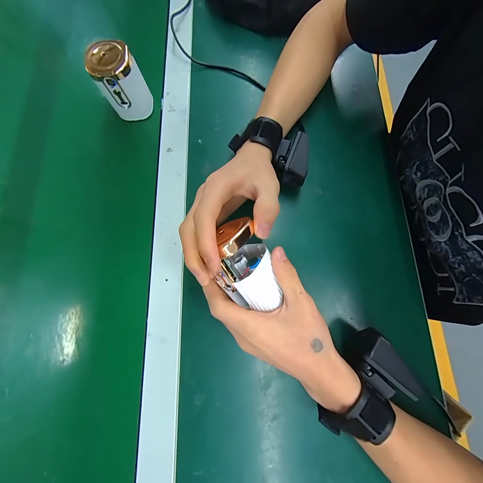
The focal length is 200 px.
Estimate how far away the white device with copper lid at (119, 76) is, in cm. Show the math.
Edge pixels: (98, 41), (142, 120)
Real size ≈ 12.5 cm
Apparent size = √((142 − 98)² + (120 − 41)²) = 90 px
Depth = focal length × real size ÷ apparent size = 200 × 12.5 ÷ 90 = 27.8 cm
